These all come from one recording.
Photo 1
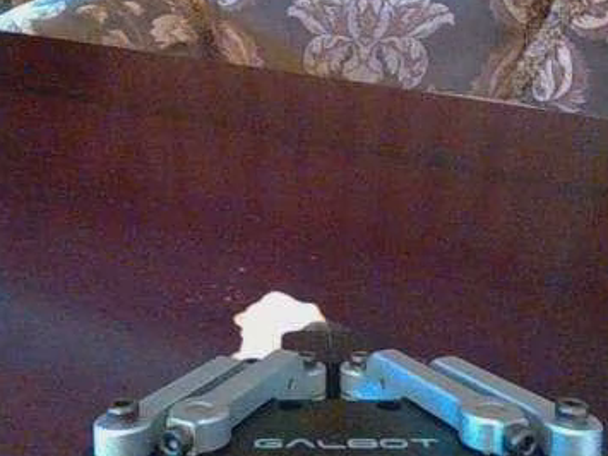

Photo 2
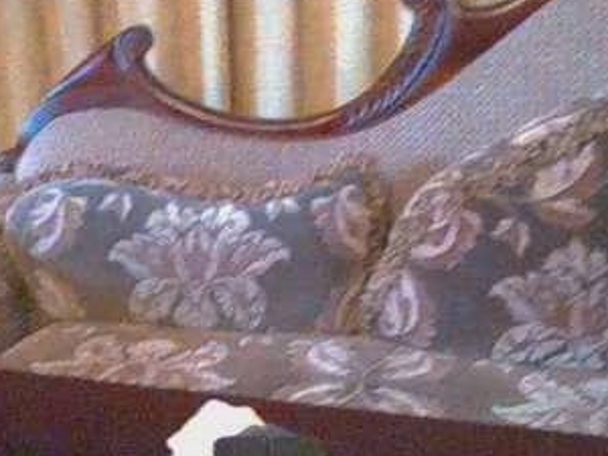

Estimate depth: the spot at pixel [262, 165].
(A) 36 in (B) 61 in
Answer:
(B) 61 in
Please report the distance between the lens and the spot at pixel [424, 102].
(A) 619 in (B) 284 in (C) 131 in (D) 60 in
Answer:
(D) 60 in
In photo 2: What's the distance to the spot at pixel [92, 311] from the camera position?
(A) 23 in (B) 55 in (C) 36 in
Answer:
(B) 55 in
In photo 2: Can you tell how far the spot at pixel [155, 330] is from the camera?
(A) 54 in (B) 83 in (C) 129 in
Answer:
(A) 54 in
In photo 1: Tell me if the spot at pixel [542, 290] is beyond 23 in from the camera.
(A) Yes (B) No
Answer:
(B) No
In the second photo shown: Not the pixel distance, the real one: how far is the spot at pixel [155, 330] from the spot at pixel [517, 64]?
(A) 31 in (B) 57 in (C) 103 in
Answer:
(A) 31 in
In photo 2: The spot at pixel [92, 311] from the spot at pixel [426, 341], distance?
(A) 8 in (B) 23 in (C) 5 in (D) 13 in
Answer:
(B) 23 in
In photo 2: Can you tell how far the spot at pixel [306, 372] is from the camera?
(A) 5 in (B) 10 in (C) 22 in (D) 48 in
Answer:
(D) 48 in
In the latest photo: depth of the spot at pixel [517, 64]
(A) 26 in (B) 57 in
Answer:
(B) 57 in
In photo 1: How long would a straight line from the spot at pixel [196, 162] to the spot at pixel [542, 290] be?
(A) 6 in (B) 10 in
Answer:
(A) 6 in
